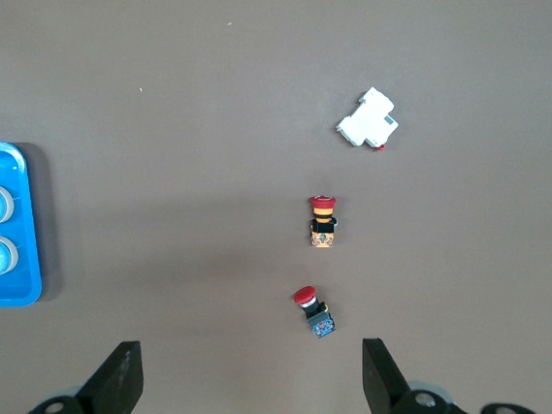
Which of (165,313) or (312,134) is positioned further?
(165,313)

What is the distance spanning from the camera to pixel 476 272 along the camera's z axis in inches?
23.88

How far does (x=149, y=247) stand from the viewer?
0.61m

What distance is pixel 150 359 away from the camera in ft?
2.11

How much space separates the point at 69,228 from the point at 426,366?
0.64 metres

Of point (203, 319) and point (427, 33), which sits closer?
point (427, 33)

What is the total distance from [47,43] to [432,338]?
2.534 feet

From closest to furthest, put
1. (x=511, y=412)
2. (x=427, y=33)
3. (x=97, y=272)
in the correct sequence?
(x=511, y=412), (x=427, y=33), (x=97, y=272)

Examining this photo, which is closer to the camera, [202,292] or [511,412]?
[511,412]

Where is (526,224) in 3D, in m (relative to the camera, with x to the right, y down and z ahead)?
(0.399, 0.028, 0.592)

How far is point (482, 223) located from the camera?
1.949 feet

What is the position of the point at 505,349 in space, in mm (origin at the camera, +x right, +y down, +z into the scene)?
(389, 241, 626)

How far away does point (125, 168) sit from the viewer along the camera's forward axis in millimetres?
592

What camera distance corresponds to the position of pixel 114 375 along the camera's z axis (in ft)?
0.41

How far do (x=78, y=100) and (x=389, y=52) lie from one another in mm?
479

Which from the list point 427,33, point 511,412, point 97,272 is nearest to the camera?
point 511,412

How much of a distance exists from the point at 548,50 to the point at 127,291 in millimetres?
754

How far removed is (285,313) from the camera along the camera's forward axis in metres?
0.62

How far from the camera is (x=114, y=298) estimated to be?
2.053 feet

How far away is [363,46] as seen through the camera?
55.7cm

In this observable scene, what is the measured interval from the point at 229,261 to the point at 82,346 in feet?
0.99

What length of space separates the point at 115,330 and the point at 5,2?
536mm

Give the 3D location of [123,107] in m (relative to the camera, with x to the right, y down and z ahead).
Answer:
(-0.235, -0.154, 0.578)
